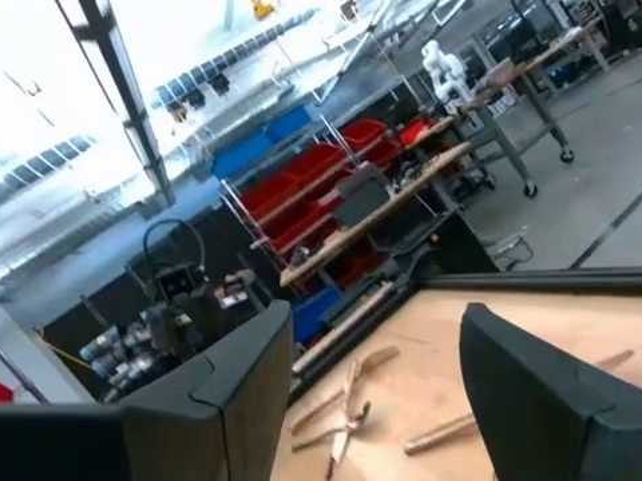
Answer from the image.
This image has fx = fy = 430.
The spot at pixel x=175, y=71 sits 4.3 m from the camera.
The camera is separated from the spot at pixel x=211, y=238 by 4.5 m.
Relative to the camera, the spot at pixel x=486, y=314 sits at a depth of 0.1 m.
